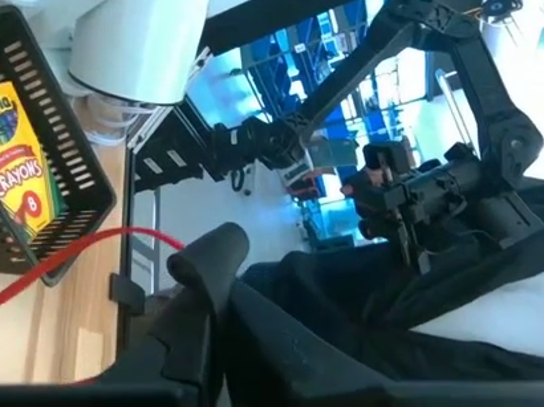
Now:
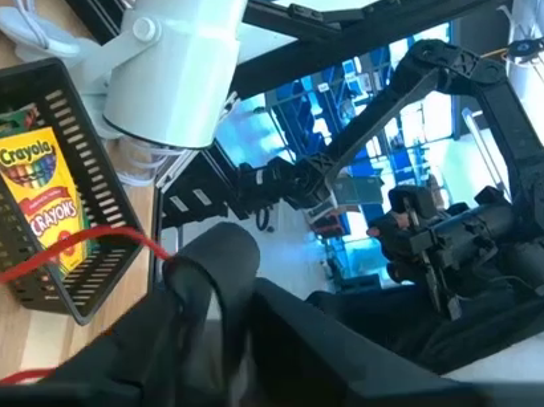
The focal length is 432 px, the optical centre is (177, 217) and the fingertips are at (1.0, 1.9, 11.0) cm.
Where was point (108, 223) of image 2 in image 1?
[76, 183]
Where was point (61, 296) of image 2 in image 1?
[27, 258]
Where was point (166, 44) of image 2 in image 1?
out of view
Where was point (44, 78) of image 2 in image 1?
[0, 28]
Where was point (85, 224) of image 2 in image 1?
[52, 185]
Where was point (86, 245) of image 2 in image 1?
[54, 206]
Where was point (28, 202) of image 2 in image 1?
out of view
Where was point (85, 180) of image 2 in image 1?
[51, 139]
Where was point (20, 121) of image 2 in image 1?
out of view
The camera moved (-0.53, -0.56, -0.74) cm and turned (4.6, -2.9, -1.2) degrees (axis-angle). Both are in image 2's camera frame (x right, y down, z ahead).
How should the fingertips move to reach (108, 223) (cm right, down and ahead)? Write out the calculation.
Match in image 1: (76, 183)
Lens distortion: small
Without the rotation = (76, 183) rotated by (-4.6, 2.9, 1.2) degrees = (99, 216)
Shift in x = 99 - 108 = -9 px, too small to triangulate
Estimated depth: about 34.9 cm
Right of the camera = (x - centre x) * depth / focal length = (108 - 177) * 34.9 / 432 = -5.6 cm
Down from the camera = (y - centre y) * depth / focal length = (223 - 217) * 34.9 / 432 = 0.5 cm
From the fingertips = (right, down, depth) - fingertips = (-5.6, 0.5, 34.9) - (1.0, 1.9, 11.0) = (-6.6, -1.4, 23.9) cm
Is that point where the fingertips would close? no
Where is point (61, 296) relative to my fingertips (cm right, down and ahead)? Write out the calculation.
Match in image 1: (27, 258)
Lens distortion: small
Without the rotation = (27, 258) rotated by (-4.6, 2.9, 1.2) degrees = (48, 289)
Shift in x = 48 - 61 = -13 px
Pixels from centre = 48 - 177 = -129 px
Depth = (focal length * move right - pixels from centre * move ahead) / shift = (432 * (-0.53) - (-129) * (-0.74)) / (-13) = (-228.96 - 95.46) / (-13) = -324.42 / (-13) = 25.0 cm
Right of the camera = (x - centre x) * depth / focal length = (61 - 177) * 25.0 / 432 = -6.7 cm
Down from the camera = (y - centre y) * depth / focal length = (296 - 217) * 25.0 / 432 = 4.6 cm
From the fingertips = (right, down, depth) - fingertips = (-6.7, 4.6, 25.0) - (1.0, 1.9, 11.0) = (-7.7, 2.7, 14.0) cm
Is that point where the fingertips would close? no
